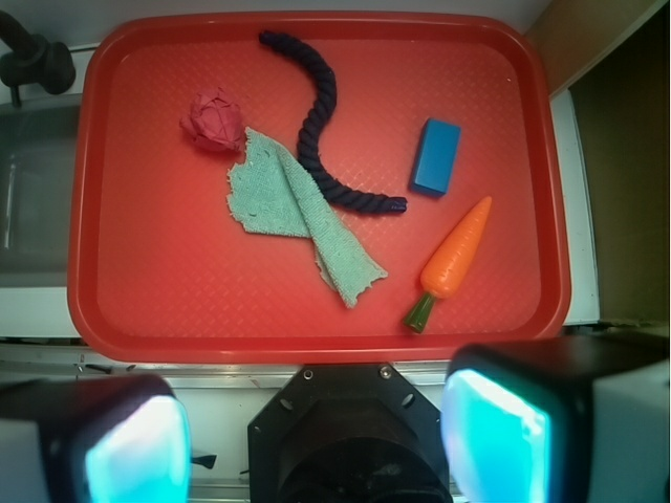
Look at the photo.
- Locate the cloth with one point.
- (300, 216)
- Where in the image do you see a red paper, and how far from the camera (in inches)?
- (214, 118), 10.3 inches
